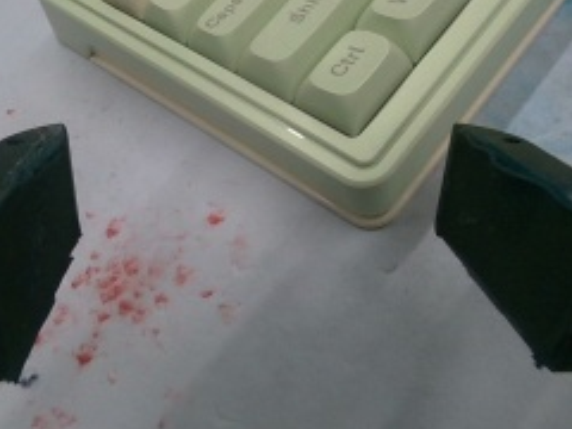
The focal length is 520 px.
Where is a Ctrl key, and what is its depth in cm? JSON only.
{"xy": [356, 77], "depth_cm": 11.2}
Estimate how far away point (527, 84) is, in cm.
12.9
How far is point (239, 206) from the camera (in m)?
0.141
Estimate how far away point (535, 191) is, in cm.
7.8
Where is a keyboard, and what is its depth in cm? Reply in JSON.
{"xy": [325, 27], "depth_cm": 12.2}
